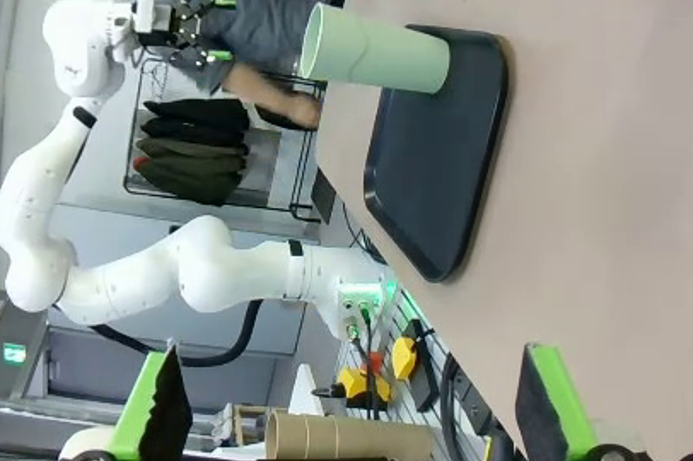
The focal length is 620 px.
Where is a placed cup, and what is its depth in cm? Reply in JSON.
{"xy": [345, 46], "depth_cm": 64.8}
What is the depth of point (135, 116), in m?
4.295
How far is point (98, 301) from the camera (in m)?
1.095
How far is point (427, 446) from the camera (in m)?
0.902
